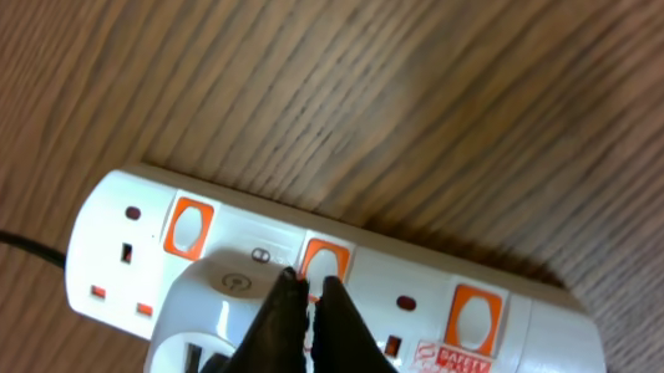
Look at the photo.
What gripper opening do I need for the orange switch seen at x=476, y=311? 1.6 centimeters
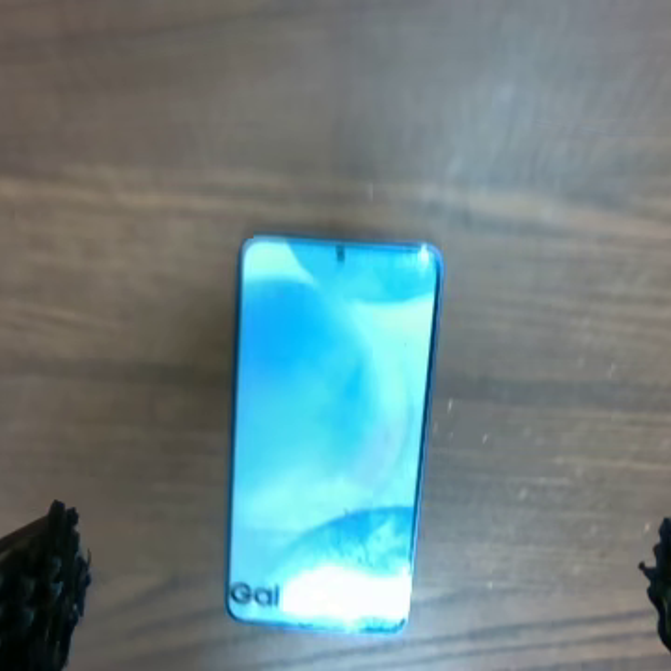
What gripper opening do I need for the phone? 7.2 centimeters
